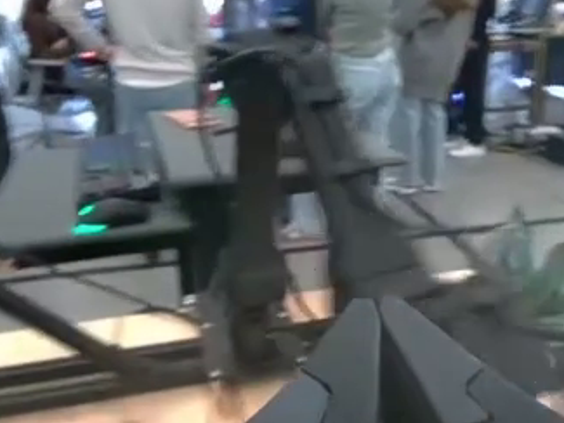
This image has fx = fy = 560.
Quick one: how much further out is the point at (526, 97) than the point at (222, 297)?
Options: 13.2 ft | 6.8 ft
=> 13.2 ft
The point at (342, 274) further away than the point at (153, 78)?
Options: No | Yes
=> No
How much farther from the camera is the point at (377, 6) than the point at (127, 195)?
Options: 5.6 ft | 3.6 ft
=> 3.6 ft
